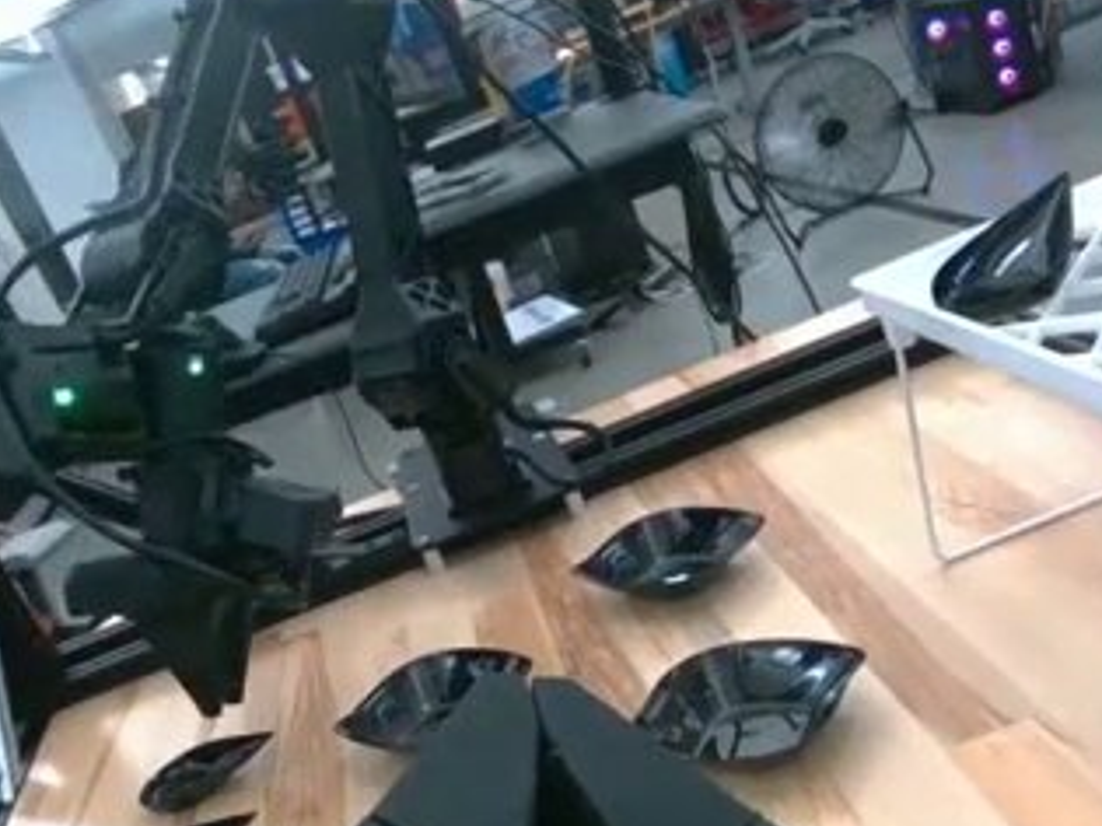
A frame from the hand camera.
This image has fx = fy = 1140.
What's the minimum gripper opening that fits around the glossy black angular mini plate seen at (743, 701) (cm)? 8.8 centimetres
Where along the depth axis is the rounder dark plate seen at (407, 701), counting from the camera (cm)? 63.6 centimetres
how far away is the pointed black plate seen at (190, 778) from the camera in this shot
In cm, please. 68.7 centimetres
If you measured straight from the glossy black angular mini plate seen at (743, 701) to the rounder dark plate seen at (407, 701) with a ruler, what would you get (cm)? 19.6 centimetres
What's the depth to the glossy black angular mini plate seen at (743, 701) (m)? 0.517 metres
